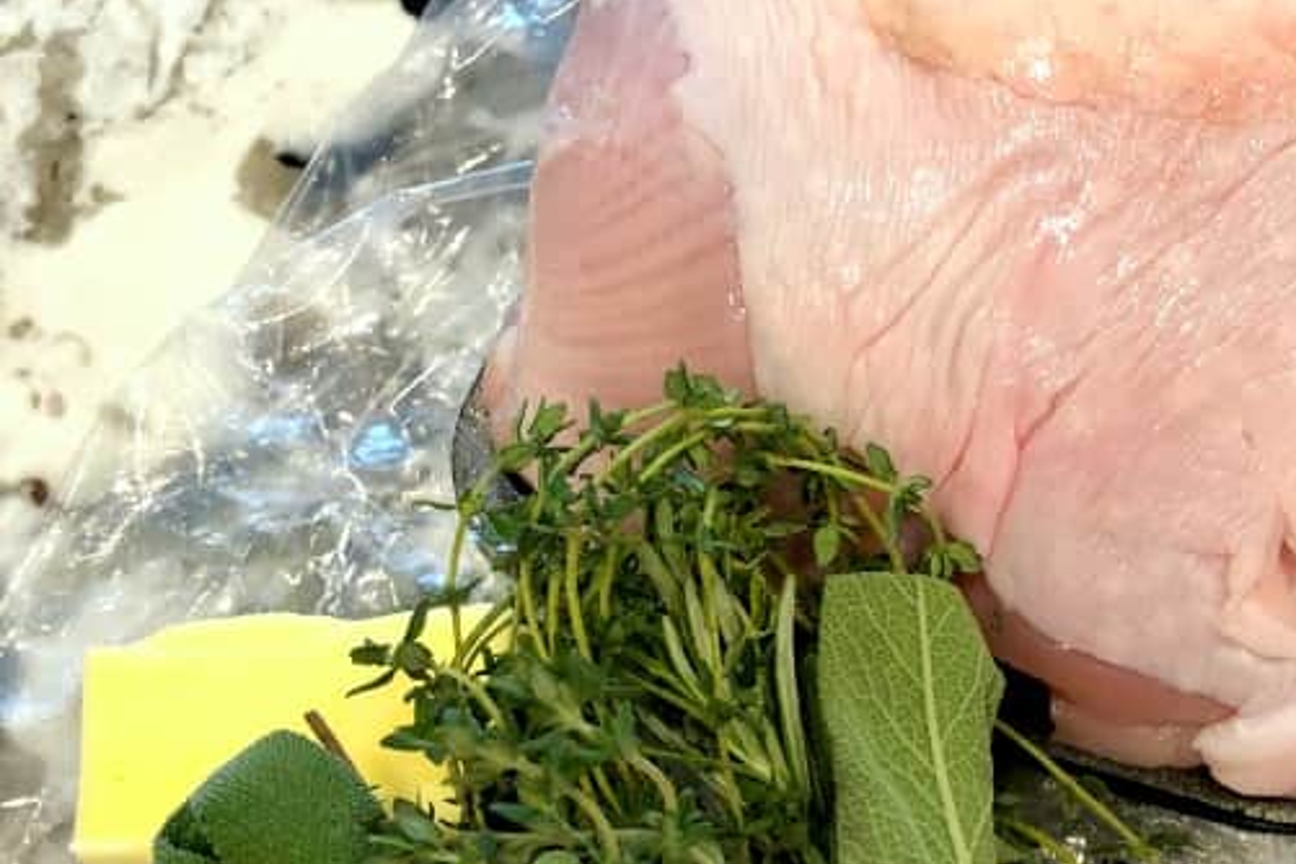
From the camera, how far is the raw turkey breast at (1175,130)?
approximately 41.6 cm
